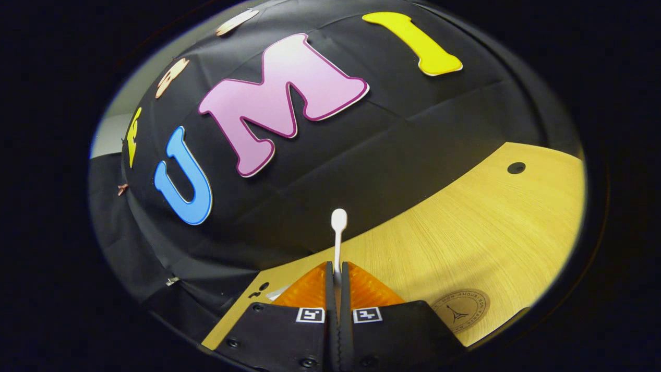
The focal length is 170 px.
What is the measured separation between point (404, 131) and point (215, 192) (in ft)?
1.717

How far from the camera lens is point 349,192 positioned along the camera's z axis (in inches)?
15.69

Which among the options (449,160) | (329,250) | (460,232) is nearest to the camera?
(460,232)

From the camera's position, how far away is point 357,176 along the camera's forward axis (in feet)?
1.251

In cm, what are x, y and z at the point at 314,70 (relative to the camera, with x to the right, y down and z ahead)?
(-3.4, -28.0, 27.9)

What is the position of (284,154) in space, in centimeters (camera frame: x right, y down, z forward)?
(-10.2, -8.0, 36.1)

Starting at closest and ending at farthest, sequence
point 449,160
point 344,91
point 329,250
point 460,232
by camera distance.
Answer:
point 460,232 → point 344,91 → point 449,160 → point 329,250

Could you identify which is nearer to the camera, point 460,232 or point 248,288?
point 460,232

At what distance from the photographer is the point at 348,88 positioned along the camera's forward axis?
296mm

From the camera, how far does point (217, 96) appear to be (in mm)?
292

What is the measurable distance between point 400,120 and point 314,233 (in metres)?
0.399

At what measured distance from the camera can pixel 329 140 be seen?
347mm

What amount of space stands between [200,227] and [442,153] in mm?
813

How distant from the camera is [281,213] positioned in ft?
1.403

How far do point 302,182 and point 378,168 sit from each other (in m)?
0.180

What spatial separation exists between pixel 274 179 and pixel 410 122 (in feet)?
1.145

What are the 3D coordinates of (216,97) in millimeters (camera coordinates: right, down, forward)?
(-286, -257, 294)

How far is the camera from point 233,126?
32.8cm

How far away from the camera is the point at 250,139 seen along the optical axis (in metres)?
0.343

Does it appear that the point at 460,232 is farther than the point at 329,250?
No

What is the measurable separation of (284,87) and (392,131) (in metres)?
0.260

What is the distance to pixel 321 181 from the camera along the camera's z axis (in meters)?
0.388

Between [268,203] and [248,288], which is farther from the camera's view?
[248,288]
